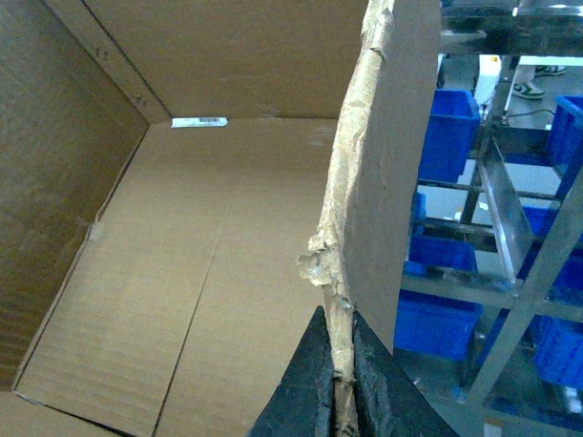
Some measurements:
Tell me how far into the scene the small white label strip located at <198, 121> sits, measured from the camera. Use meters.

About 0.416 meters

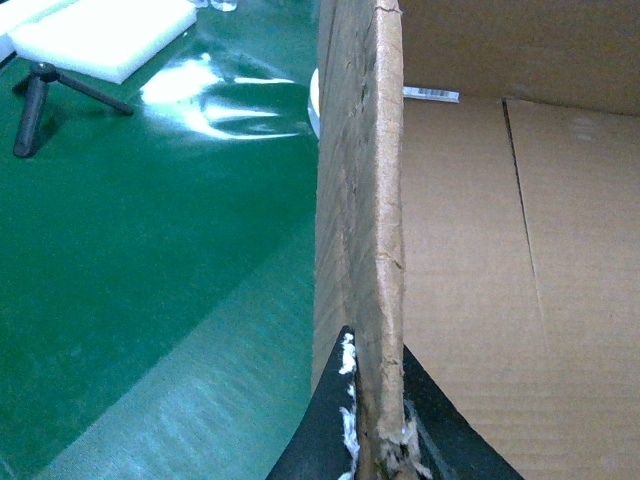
Tell me how far into the scene pixel <60, 148> sits, measured from the camera. Use meters.

About 0.421 meters

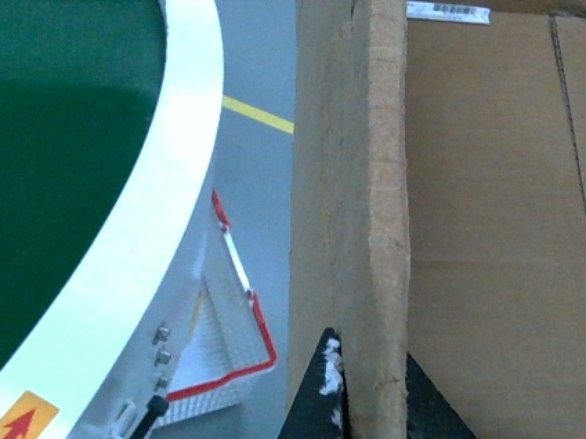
Tell me how far into the scene pixel <458, 33> sits, measured from the camera. Use meters.

About 0.321 meters

